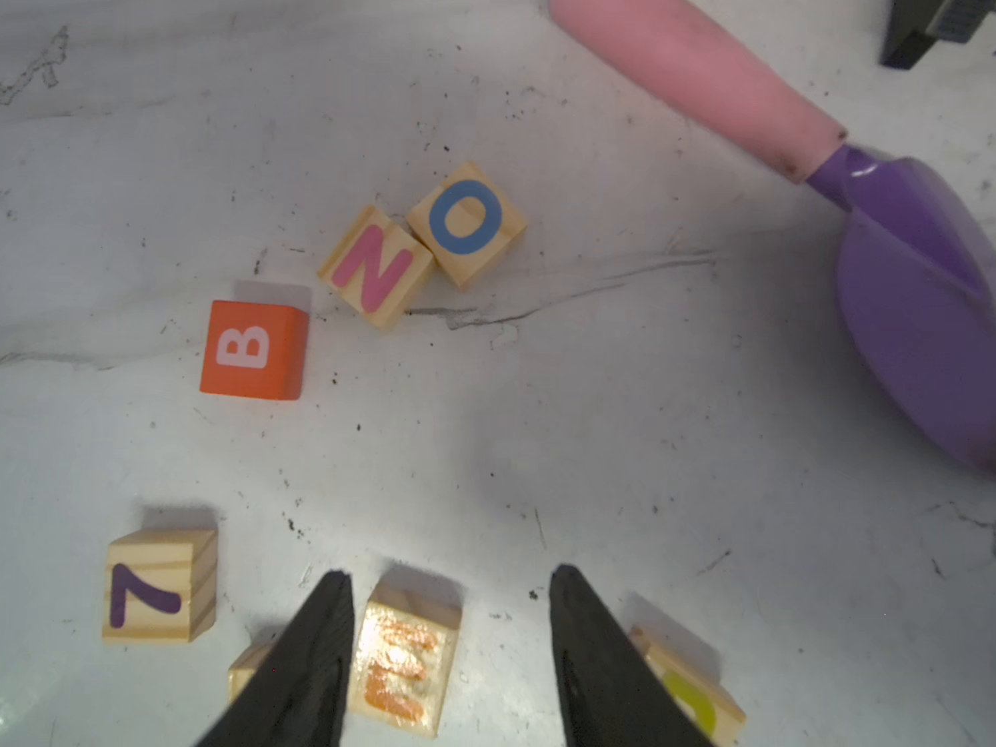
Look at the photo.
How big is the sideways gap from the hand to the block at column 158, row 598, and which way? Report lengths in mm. From here, 93 mm to the left.
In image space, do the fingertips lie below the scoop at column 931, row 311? Yes.
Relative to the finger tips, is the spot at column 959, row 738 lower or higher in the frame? In the frame, the spot at column 959, row 738 appears lower than the finger tips.
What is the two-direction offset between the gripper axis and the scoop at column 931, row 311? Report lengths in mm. You'd move 131 mm to the right and 40 mm up.
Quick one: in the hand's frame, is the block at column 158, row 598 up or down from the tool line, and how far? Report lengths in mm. In the gripper frame, the vertical correction needed to align with the block at column 158, row 598 is 45 mm down.
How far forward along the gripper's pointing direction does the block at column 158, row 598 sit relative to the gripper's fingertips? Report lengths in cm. Roughly 3 cm ahead of the tips.
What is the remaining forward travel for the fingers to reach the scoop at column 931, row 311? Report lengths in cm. It's 5 cm.
